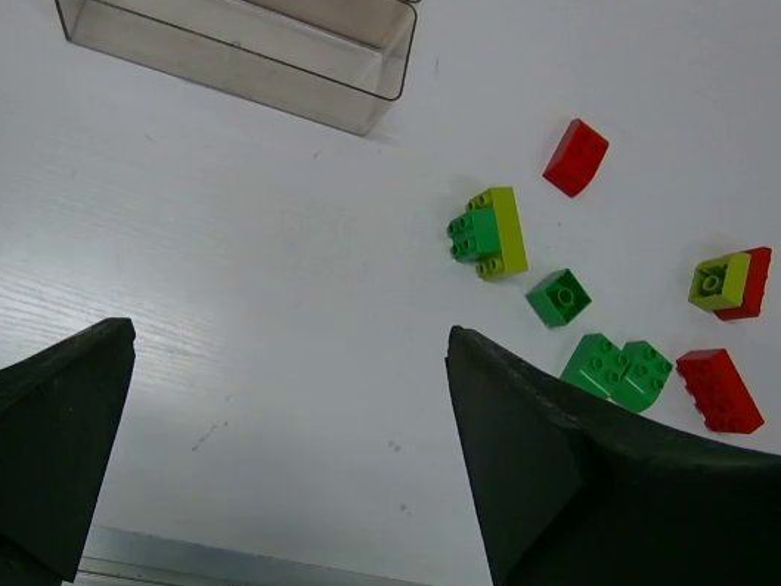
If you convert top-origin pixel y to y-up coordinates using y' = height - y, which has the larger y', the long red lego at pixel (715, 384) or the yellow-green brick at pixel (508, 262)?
The yellow-green brick
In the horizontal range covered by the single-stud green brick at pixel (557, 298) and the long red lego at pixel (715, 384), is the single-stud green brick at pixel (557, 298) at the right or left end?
Left
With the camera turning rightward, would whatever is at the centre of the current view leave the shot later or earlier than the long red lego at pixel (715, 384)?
Earlier
